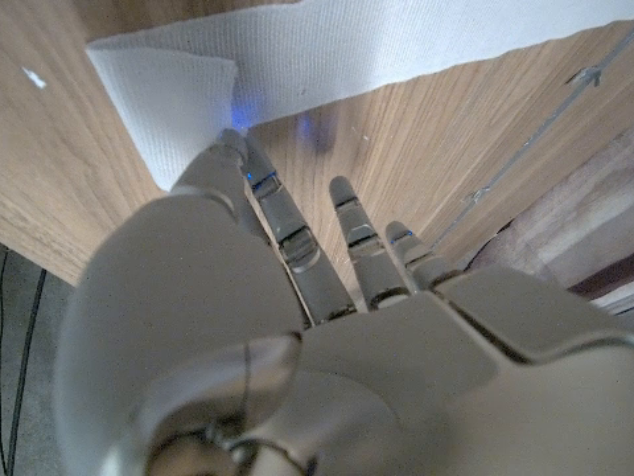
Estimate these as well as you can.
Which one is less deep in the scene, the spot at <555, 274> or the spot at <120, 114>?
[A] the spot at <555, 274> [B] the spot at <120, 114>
B
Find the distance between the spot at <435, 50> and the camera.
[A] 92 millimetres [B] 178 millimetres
B
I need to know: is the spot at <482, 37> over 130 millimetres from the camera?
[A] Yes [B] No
A
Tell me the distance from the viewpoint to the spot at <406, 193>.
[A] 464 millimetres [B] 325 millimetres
B
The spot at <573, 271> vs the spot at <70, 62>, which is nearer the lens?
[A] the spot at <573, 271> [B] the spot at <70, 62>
B
